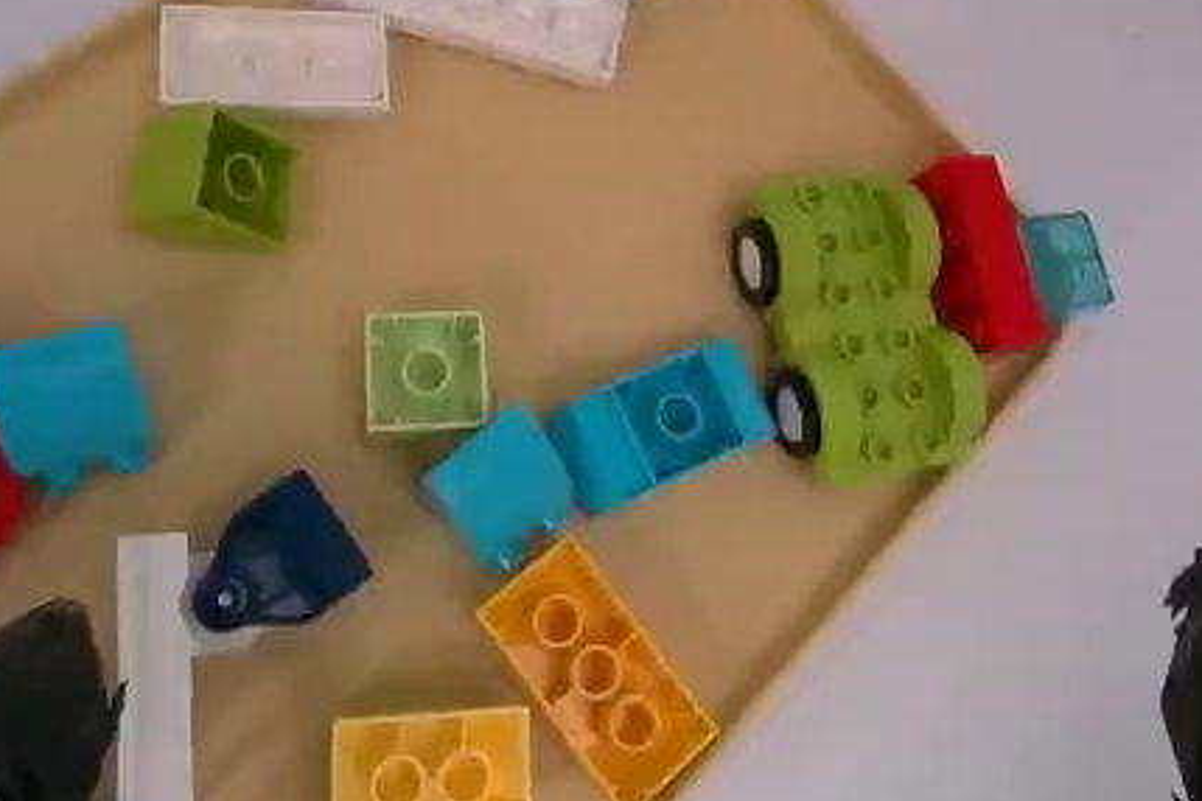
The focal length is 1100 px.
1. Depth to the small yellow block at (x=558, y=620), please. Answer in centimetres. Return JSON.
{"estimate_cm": 28.7}
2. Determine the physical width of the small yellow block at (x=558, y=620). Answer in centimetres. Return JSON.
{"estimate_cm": 3.2}
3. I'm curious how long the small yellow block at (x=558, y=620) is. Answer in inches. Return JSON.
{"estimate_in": 2.6}
